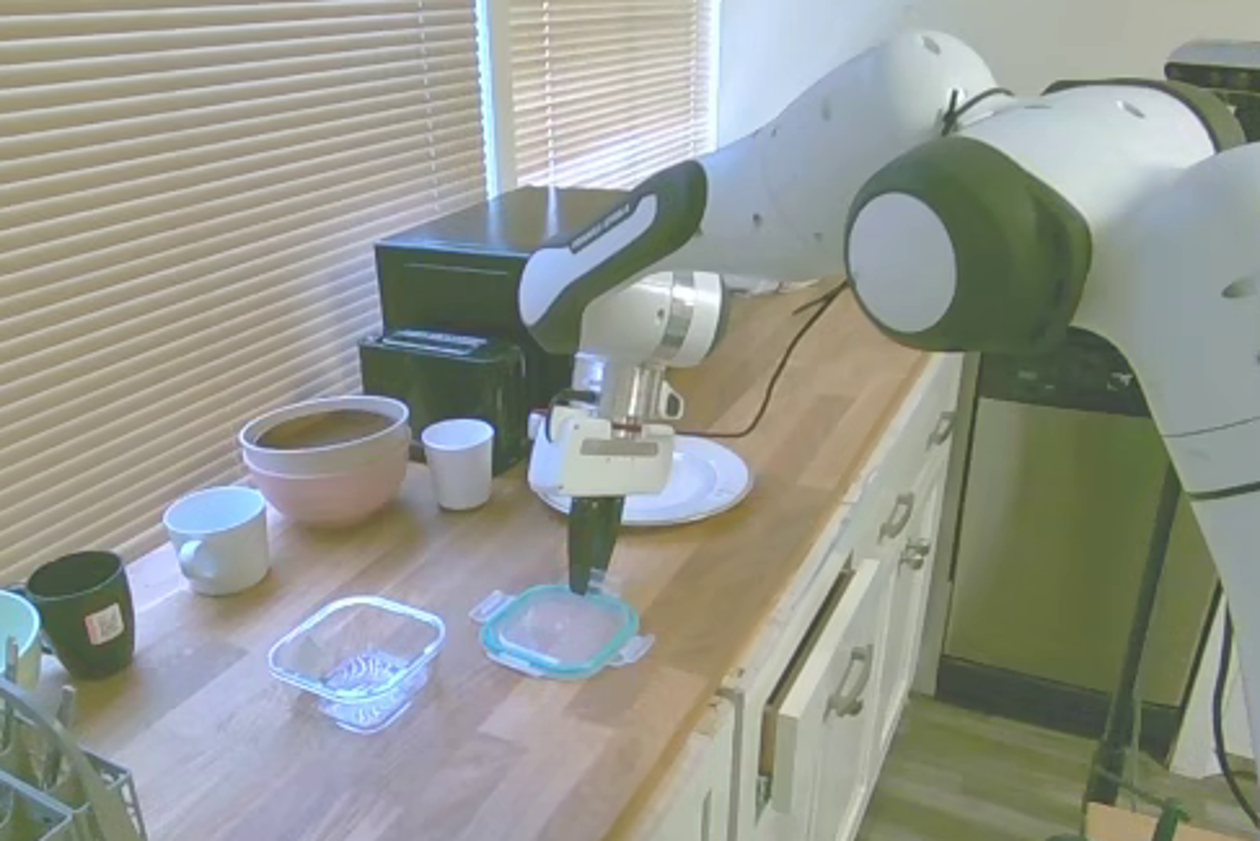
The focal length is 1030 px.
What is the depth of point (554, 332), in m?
0.829
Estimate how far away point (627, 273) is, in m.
0.738
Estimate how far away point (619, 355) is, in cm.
86.4
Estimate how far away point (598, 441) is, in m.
0.953
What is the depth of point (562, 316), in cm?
81.4
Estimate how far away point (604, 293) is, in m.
0.774
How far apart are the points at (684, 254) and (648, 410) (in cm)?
27.0
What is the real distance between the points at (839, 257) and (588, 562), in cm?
42.1
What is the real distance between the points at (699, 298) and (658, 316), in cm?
4.0
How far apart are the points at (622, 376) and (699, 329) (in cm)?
10.5
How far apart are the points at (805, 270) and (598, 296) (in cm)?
16.6
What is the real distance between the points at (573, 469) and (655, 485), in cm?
14.7
